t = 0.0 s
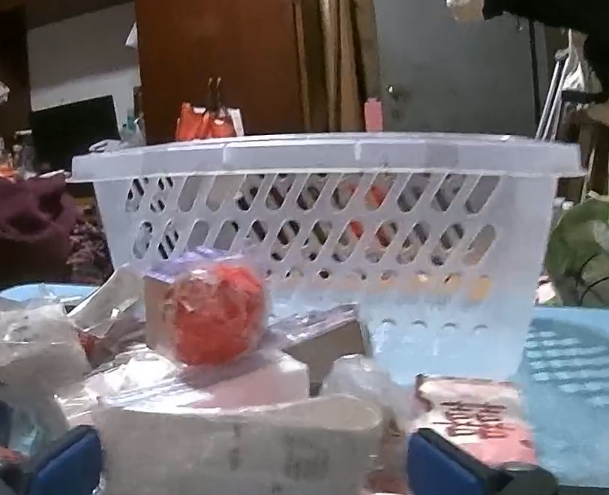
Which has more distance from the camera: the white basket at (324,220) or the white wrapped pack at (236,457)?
the white basket

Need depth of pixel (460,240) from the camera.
266 mm

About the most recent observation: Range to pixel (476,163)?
242 mm

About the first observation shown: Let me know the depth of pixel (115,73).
3075 mm

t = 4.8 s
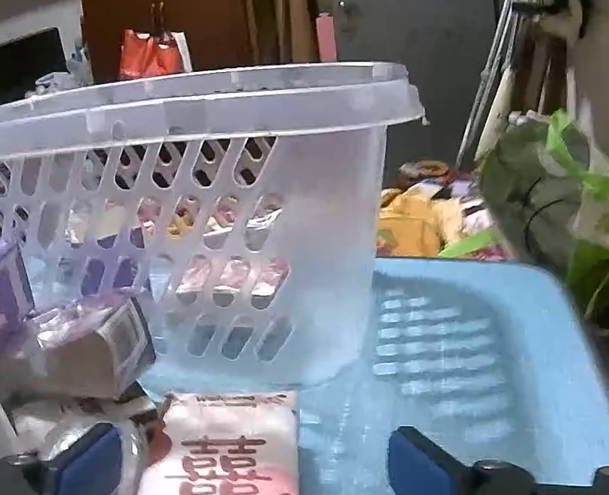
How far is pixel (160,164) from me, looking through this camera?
205 mm

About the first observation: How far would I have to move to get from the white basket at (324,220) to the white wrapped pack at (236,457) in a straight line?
149 mm

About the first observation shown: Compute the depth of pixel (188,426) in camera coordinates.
148 mm

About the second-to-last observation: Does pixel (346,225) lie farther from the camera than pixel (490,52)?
no

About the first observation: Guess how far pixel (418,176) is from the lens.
257 mm

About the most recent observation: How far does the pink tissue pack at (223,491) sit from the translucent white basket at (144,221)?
113 mm

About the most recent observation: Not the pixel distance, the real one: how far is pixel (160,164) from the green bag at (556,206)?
851 mm

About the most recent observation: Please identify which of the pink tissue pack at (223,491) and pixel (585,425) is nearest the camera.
the pink tissue pack at (223,491)

